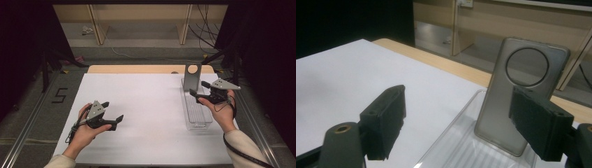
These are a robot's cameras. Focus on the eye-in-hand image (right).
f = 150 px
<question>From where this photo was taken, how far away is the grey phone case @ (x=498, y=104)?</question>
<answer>23 cm</answer>
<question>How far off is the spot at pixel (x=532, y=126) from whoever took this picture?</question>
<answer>8 cm</answer>
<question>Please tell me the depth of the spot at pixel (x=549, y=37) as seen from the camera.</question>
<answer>129 cm</answer>
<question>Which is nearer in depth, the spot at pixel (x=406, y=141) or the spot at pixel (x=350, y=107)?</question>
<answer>The spot at pixel (x=406, y=141)</answer>
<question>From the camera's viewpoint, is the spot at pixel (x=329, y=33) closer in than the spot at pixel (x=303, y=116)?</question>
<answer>Nope</answer>
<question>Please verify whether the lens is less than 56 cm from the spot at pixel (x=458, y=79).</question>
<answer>Yep</answer>
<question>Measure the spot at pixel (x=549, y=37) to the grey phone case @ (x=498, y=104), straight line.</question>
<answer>141 cm</answer>
